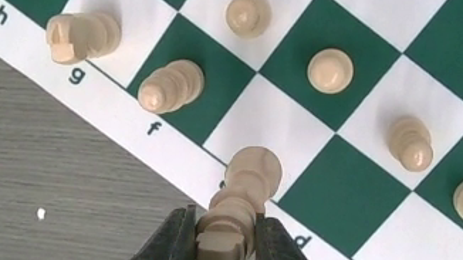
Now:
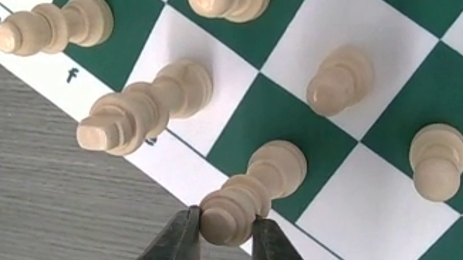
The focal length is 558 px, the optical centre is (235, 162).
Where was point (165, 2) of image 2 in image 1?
[256, 71]
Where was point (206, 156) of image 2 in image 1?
[278, 202]
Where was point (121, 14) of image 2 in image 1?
[212, 79]
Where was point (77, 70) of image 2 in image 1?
[160, 124]
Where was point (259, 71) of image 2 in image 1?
[335, 133]
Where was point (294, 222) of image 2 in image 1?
[350, 257]
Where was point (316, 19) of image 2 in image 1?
[387, 94]
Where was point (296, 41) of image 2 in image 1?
[368, 111]
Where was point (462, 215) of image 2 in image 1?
out of view
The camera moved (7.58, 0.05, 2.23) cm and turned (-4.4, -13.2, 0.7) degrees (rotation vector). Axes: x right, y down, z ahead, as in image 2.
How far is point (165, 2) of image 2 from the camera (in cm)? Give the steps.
In image 1: (256, 71)
Lens distortion: small
With the camera's turn undone = (256, 71) rotated by (4.4, 13.2, -0.7) degrees = (388, 21)
Parallax in x = 388 - 165 = 223 px
Pixels from centre = 388 - 235 = 153 px
Depth = (focal length × move right - pixels from centre × move ahead) / parallax = (558 × 7.58 - 153 × 2.23) / 223 = (4229.64 - 341.19) / 223 = 3888.45 / 223 = 17.4 cm
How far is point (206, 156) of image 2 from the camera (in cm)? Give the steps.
In image 1: (278, 202)
Lens distortion: small
With the camera's turn undone = (278, 202) rotated by (4.4, 13.2, -0.7) degrees = (412, 158)
Parallax in x = 412 - 206 = 206 px
Pixels from centre = 412 - 235 = 177 px
Depth = (focal length × move right - pixels from centre × move ahead) / parallax = (558 × 7.58 - 177 × 2.23) / 206 = (4229.64 - 394.71) / 206 = 3834.93 / 206 = 18.6 cm
